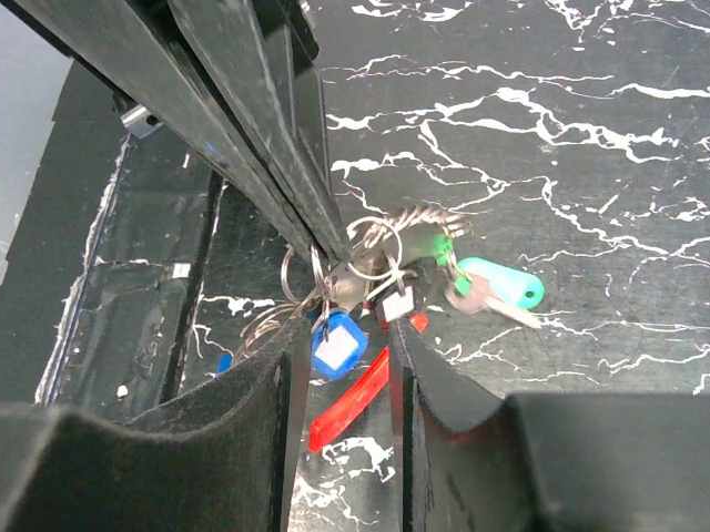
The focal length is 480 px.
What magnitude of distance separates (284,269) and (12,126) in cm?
23.5

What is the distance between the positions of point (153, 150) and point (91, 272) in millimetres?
91

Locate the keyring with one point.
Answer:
(351,401)

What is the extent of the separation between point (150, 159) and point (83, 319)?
0.370 feet

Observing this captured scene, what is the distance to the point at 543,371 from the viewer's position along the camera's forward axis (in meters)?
0.25

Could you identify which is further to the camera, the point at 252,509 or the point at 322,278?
the point at 322,278

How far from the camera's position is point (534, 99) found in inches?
12.40

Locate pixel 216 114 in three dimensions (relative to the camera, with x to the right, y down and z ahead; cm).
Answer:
(-3.6, -4.0, 12.9)

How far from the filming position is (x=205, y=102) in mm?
127

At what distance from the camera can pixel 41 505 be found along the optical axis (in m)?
0.04

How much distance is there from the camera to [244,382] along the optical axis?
9.1cm

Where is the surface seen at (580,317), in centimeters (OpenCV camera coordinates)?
(12.3, 2.8, 25.7)

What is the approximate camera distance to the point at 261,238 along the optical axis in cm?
29.2

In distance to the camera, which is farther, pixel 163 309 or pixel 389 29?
pixel 389 29

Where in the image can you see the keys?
(337, 346)

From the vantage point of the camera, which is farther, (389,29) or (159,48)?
(389,29)

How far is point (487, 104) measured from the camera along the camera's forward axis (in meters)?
0.32

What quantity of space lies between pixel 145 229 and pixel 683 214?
1.068ft

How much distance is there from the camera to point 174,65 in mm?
121
